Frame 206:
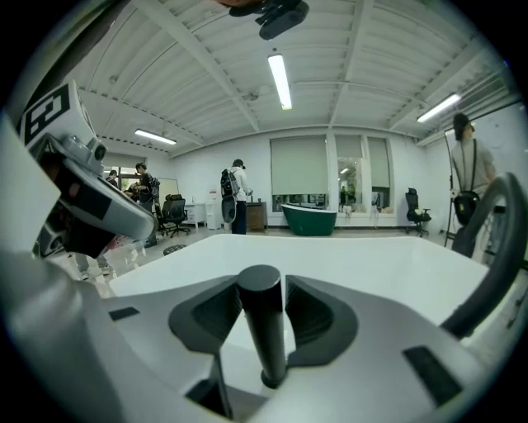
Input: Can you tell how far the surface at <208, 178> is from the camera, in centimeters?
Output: 379
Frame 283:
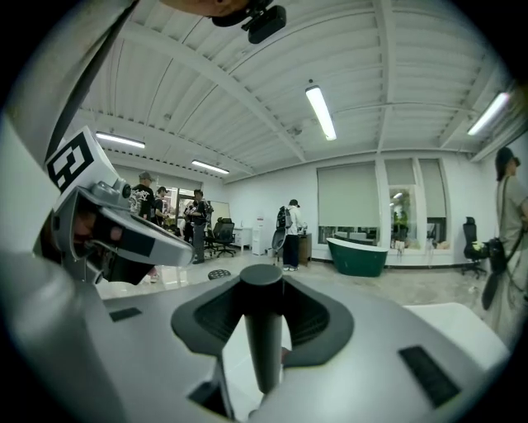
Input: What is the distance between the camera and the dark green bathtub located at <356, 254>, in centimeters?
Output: 194
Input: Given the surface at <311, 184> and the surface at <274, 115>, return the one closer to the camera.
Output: surface at <274, 115>
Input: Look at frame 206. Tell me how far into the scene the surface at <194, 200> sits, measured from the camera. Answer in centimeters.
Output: 395
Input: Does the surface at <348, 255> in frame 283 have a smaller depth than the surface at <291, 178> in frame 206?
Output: Yep.
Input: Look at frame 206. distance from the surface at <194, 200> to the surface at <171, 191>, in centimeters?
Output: 103
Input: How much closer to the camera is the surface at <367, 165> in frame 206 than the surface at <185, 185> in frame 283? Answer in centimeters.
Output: 156
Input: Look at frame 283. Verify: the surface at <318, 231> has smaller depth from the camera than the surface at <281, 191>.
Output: Yep.
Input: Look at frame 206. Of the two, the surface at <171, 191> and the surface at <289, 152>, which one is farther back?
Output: surface at <171, 191>
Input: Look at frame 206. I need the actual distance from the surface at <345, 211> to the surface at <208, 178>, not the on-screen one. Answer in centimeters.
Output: 418
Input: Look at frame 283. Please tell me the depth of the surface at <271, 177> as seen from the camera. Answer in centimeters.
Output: 410
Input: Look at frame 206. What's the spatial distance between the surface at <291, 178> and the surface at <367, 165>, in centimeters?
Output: 213
